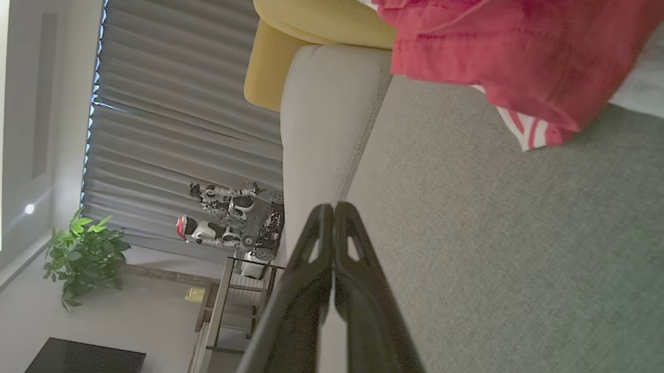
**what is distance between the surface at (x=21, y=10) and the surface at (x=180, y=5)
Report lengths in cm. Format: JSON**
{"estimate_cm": 124.4}

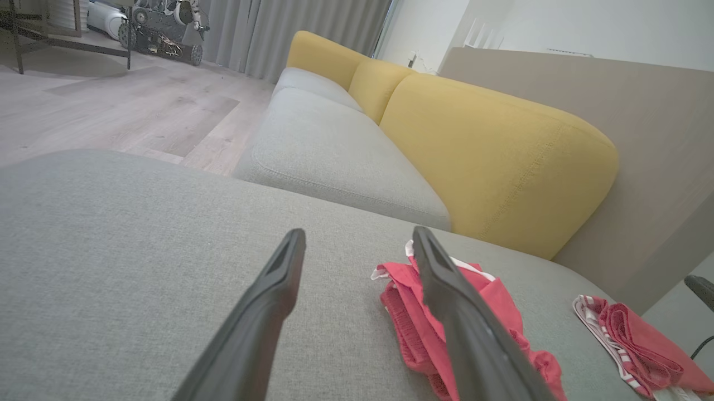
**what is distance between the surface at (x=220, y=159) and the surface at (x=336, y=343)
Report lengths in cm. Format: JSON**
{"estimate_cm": 122.3}

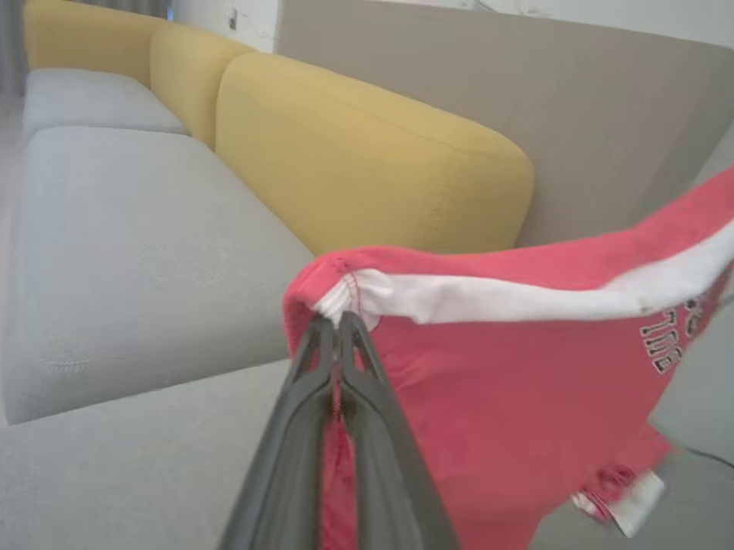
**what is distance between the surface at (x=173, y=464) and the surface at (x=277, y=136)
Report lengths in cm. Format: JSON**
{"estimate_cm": 88.4}

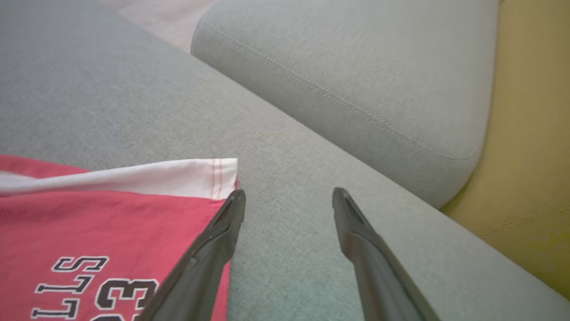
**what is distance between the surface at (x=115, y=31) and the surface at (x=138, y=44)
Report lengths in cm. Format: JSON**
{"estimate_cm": 4.4}

